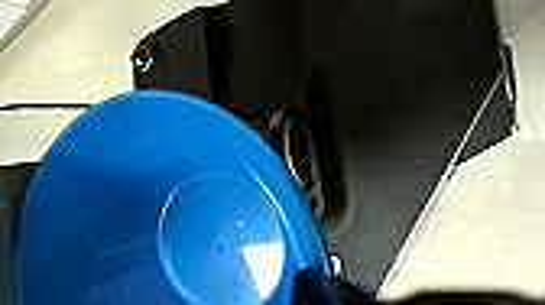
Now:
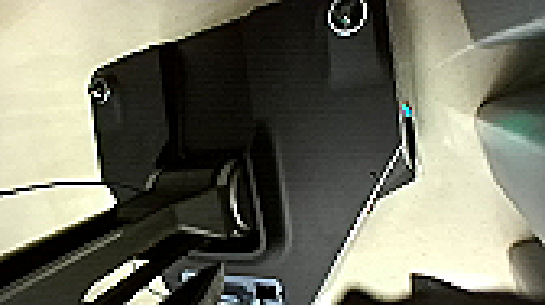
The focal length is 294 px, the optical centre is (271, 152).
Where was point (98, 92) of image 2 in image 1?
[141, 60]
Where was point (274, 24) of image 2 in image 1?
out of view
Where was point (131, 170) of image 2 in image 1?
hidden
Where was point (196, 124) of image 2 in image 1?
[240, 86]
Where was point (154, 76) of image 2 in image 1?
[197, 36]
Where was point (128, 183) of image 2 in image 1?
hidden
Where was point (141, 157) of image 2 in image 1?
hidden
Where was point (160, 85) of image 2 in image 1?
[203, 45]
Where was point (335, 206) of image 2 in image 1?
[411, 159]
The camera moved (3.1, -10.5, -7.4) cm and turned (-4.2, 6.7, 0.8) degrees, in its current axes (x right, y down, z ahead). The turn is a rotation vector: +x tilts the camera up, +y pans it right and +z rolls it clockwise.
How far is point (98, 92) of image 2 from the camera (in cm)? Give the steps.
Match in image 1: (141, 60)
Lens distortion: small
Without the rotation = (141, 60) rotated by (4.2, -6.7, -0.8) degrees = (92, 31)
Parallax in y = 31 - 92 = -61 px
Pixels from centre = 31 - 152 = -121 px
Depth = (focal length × move down - pixels from centre × move ahead) / parallax = (294 × (-10.5) - (-121) × (-7.4)) / (-61) = (-3087 - 895.4) / (-61) = -3982.4 / (-61) = 65.3 cm
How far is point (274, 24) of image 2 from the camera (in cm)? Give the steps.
Match in image 1: out of view, so can't triangulate
Depth by eye ≈ 47.4 cm
